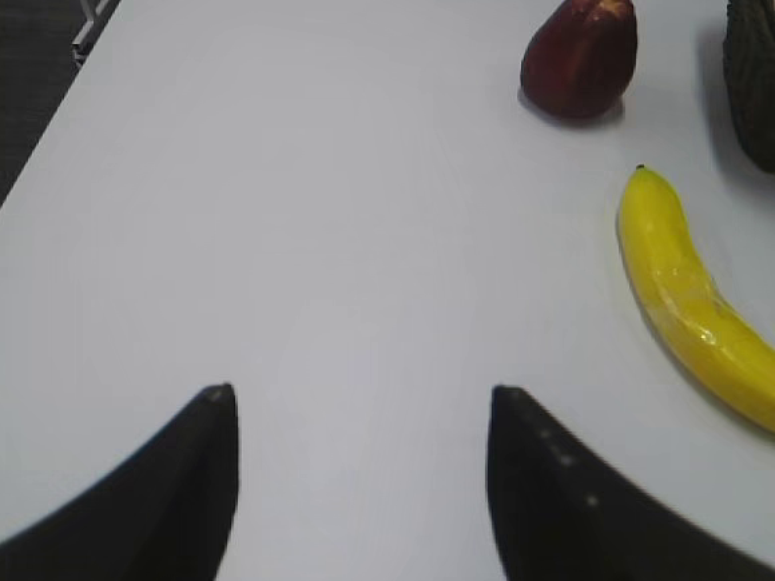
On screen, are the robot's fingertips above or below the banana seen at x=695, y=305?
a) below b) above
a) below
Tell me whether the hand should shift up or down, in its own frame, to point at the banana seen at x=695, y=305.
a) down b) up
a) down
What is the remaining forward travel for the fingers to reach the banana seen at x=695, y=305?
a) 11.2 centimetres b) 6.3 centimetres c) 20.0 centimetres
c) 20.0 centimetres
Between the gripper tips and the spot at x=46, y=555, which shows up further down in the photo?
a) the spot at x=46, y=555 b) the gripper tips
a) the spot at x=46, y=555
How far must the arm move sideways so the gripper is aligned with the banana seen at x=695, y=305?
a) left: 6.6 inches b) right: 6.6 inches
b) right: 6.6 inches
